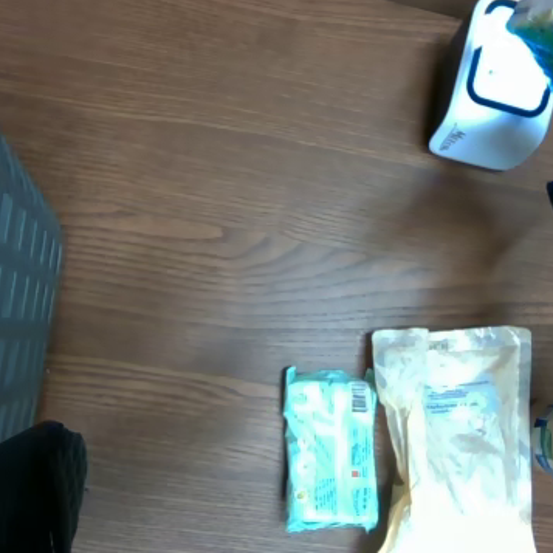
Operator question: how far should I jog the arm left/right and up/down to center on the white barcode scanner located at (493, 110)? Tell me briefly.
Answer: Move 5.7 inches right and 0.5 inches up.
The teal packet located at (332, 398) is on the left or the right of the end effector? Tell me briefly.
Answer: Right for the teal packet located at (332, 398).
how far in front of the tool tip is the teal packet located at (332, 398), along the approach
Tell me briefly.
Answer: Roughly 9.7 inches ahead of the tips.
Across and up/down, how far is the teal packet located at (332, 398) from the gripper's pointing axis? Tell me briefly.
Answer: Move the gripper 0.4 inches right and 7.6 inches down.
